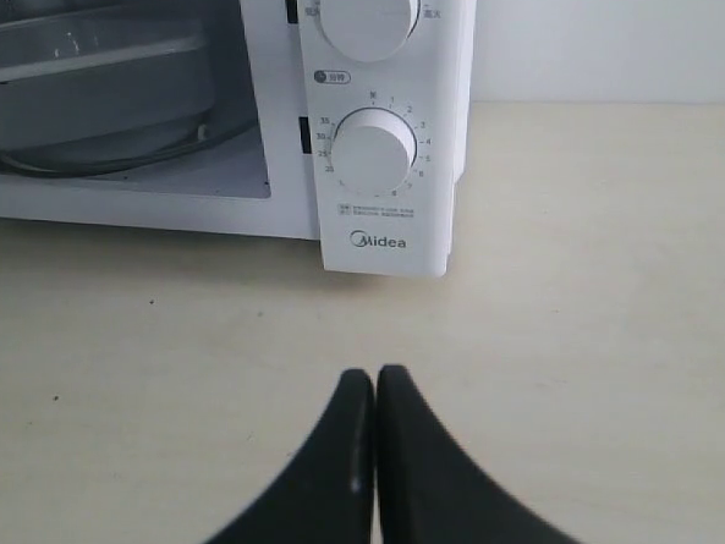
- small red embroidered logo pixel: Not in view.
- pixel of the Midea logo: (380, 240)
